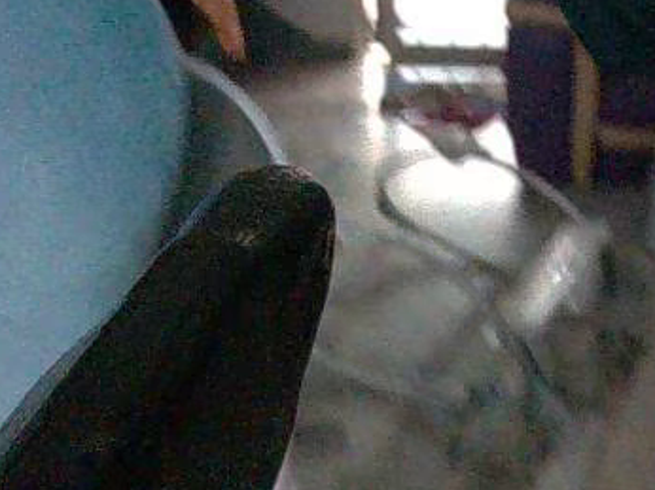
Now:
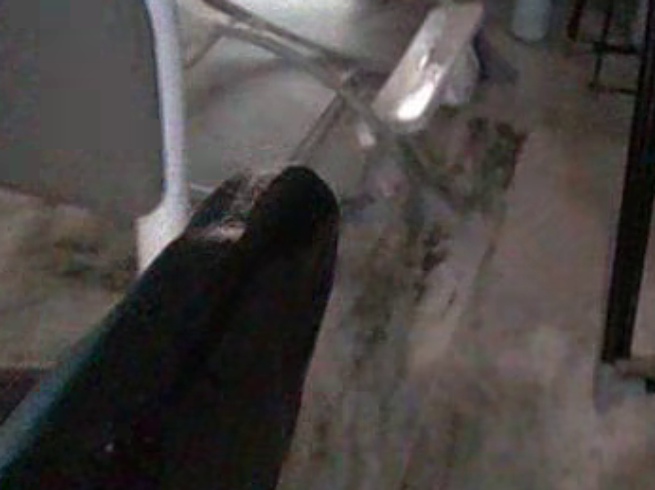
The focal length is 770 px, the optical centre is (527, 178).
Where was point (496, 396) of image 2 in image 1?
out of view
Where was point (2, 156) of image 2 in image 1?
hidden
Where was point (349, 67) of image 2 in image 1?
[494, 274]
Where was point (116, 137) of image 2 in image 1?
hidden
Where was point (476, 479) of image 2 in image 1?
out of view
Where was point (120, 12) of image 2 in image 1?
hidden
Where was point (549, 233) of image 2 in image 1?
out of view
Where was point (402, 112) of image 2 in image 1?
[525, 318]
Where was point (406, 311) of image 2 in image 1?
out of view
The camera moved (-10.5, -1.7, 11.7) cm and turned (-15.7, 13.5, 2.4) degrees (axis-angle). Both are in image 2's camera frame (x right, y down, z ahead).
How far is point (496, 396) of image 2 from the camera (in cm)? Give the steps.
Match in image 1: out of view, so can't triangulate
Depth by eye ≈ 88.5 cm
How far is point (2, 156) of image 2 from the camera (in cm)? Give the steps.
Match in image 1: hidden, so can't triangulate
Depth by eye ≈ 29.2 cm
